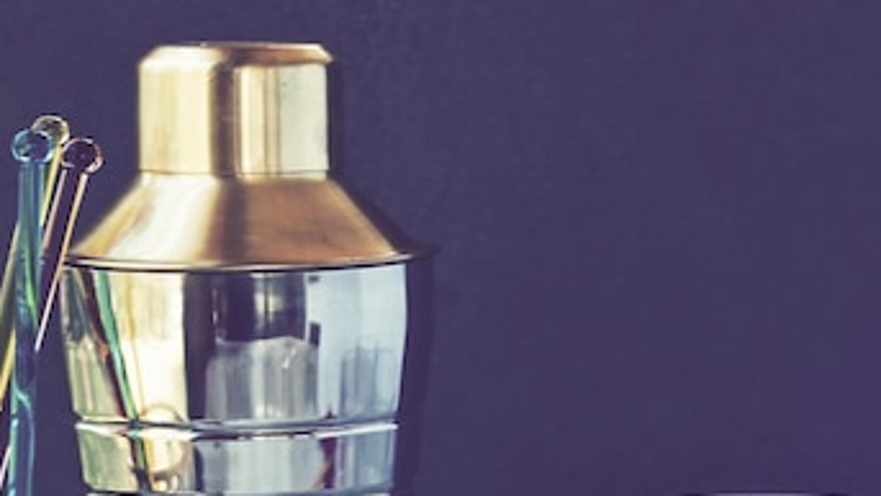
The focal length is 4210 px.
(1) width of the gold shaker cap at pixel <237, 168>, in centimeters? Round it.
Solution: Best guess: 8cm.
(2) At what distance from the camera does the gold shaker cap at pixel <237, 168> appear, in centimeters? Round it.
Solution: Its depth is about 113cm.
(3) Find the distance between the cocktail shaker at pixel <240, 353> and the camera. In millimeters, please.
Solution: 1120mm, roughly.
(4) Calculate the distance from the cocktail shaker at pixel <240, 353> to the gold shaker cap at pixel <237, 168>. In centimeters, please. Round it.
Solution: Roughly 5cm.
